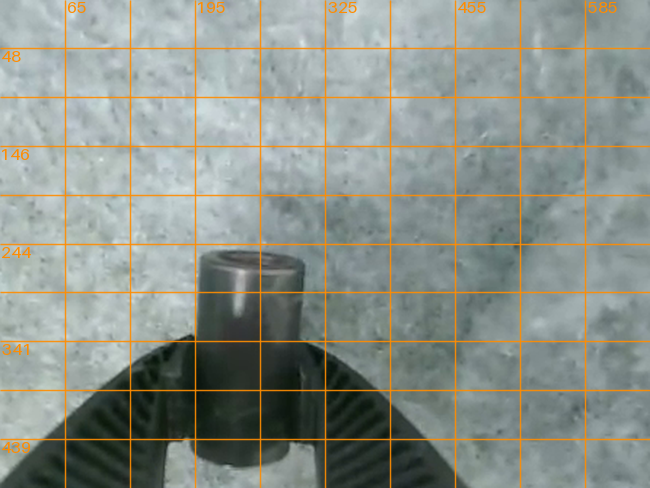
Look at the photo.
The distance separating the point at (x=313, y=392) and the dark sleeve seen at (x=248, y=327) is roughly 1.6 centimetres.
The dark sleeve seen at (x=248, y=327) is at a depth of 10.9 centimetres.
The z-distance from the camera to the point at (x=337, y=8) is 13.7 centimetres.
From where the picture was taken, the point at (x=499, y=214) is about 14.2 centimetres away.
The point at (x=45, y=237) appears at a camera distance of 13.5 centimetres.
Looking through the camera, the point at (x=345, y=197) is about 13.9 centimetres away.
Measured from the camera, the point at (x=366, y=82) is 13.8 centimetres away.
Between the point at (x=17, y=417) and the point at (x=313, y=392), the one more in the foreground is the point at (x=313, y=392).
